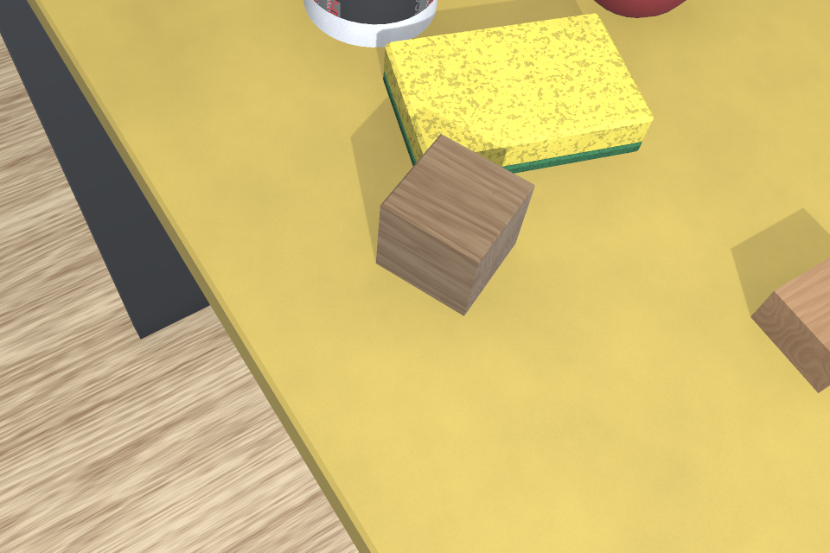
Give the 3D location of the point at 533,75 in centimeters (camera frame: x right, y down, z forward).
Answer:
(5.5, -9.2, 38.4)

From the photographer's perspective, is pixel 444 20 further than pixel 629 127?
Yes

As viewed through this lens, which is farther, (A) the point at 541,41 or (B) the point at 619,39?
(B) the point at 619,39

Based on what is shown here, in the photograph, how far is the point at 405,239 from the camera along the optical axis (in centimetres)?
32.6

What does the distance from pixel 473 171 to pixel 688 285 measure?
110 mm

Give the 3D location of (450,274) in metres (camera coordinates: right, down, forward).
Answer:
(0.014, -0.001, 0.326)

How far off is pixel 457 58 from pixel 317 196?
92 millimetres

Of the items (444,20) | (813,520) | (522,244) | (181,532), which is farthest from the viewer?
(181,532)

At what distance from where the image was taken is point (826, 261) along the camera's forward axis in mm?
346

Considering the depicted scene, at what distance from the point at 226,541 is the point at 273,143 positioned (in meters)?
0.675

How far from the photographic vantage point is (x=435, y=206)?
12.53 inches

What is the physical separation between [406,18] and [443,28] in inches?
1.10

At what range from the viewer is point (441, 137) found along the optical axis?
1.101ft

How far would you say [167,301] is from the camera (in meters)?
1.020

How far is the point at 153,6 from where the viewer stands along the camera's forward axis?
0.421 m

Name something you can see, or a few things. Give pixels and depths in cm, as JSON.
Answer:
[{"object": "sponge", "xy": [518, 93], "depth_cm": 37.8}]

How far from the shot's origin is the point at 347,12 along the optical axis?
40.1 cm

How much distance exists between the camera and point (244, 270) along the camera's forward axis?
13.69 inches
